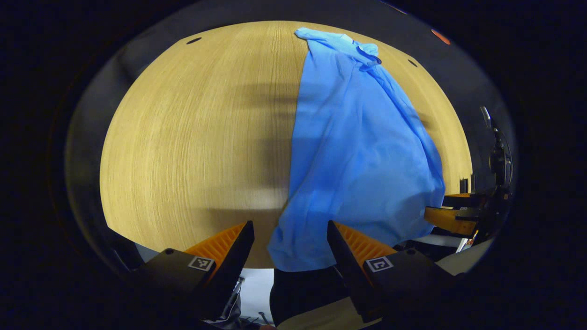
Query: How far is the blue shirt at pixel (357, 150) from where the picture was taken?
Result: Looks like 196 millimeters.
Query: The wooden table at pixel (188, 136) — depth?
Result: Looks like 174 millimeters.
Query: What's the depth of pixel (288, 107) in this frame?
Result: Roughly 199 millimeters.
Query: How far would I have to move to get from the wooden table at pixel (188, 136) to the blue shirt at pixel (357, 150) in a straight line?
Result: Straight line: 242 millimeters.
